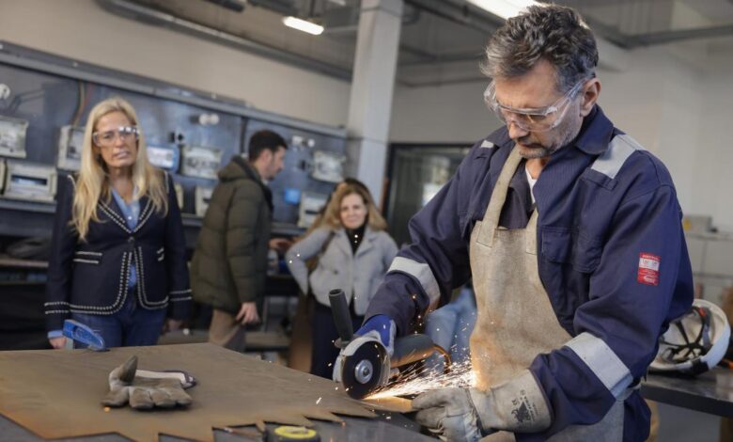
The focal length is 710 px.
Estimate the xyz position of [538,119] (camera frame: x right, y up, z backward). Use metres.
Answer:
(0.42, 0.25, -1.73)

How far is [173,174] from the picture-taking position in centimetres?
593

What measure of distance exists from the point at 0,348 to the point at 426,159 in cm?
808

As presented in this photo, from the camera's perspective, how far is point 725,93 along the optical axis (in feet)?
27.3

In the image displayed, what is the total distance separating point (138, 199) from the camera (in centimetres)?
315

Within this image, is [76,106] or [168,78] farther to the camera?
[168,78]

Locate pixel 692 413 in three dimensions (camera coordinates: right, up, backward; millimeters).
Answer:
(2440, -1440, -5305)

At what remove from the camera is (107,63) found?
29.0ft

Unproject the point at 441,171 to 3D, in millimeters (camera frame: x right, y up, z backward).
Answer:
(1220, 806, -11562)

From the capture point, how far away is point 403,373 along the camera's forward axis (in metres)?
2.34

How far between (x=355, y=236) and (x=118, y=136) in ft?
6.25

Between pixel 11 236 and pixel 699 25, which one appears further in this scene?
pixel 699 25

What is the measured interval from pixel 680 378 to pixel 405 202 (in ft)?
28.4

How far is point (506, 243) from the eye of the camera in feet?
6.12

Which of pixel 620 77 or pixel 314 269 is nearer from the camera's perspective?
pixel 314 269

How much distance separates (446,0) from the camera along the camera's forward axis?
24.4ft

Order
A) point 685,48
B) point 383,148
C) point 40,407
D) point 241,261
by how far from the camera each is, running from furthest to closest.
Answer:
point 685,48 → point 383,148 → point 241,261 → point 40,407

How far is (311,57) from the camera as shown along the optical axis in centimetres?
1059

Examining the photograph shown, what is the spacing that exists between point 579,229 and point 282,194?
5146mm

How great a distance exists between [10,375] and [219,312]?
9.73ft

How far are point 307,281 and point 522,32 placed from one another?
3213mm

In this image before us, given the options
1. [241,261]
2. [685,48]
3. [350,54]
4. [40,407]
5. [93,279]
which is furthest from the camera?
[350,54]

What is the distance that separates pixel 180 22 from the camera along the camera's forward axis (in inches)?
343
